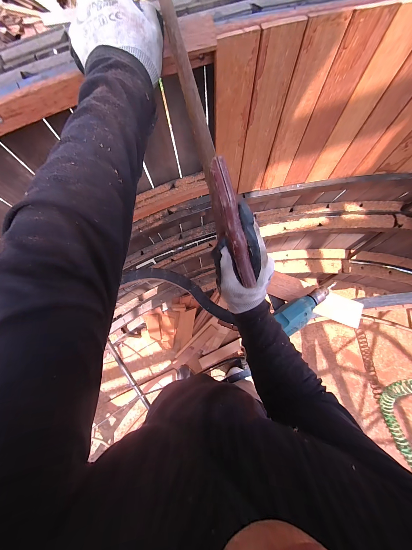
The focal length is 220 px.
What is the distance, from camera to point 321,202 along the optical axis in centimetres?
80.8

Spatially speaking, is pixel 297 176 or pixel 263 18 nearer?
pixel 263 18

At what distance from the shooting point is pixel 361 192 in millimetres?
746

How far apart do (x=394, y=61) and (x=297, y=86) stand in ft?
0.545

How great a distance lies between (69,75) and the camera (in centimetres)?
28.0

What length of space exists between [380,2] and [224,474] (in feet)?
2.040

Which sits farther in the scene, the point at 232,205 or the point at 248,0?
the point at 248,0

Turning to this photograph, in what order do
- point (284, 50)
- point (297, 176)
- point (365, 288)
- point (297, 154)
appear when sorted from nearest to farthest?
1. point (284, 50)
2. point (297, 154)
3. point (297, 176)
4. point (365, 288)

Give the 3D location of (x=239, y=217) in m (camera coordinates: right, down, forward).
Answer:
(0.042, -0.070, 0.266)

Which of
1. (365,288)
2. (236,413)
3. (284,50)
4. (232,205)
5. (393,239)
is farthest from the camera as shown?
(365,288)

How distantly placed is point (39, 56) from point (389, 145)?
28.33 inches

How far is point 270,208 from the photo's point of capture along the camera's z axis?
0.801 meters

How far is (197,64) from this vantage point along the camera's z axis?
1.055 feet

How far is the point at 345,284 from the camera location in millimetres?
1365

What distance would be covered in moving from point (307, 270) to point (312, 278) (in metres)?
0.292

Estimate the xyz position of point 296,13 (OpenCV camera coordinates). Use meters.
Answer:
(0.125, -0.360, 0.298)

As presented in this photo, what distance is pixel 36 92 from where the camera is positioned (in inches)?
10.95

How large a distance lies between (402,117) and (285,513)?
0.699 metres

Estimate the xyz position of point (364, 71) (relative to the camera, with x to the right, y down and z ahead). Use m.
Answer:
(0.274, -0.352, 0.373)

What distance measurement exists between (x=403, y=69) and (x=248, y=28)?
12.02 inches

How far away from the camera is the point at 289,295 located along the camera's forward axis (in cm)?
53.4

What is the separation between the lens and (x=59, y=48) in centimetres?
29.4

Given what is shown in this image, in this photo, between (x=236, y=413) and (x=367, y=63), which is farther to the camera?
(x=367, y=63)
